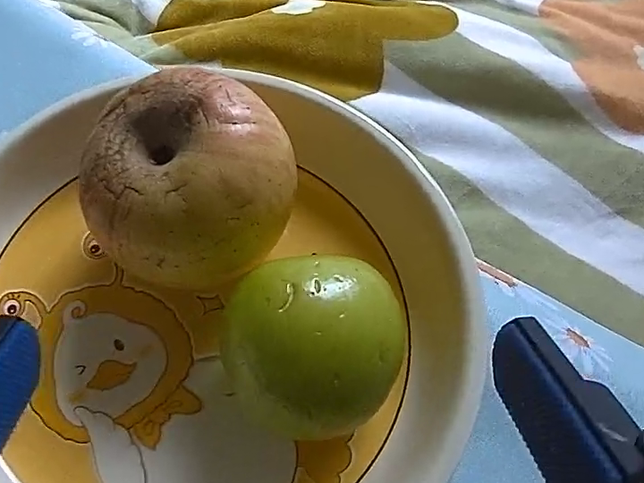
Prompt: Would the robot find the green apple at pixel x=315, y=346 too wide for its fingers, which open to 0.9 inches?
Response: Yes

Prompt: To place the green apple at pixel x=315, y=346 at the wrinkled brown apple at pixel x=185, y=181, which direction across the image would it travel, left or right?
Response: Left

Prompt: If the robot picked up the wrinkled brown apple at pixel x=185, y=181, which horizontal direction would it need to carry it to reach the cream bowl at pixel x=449, y=275?
Response: Right

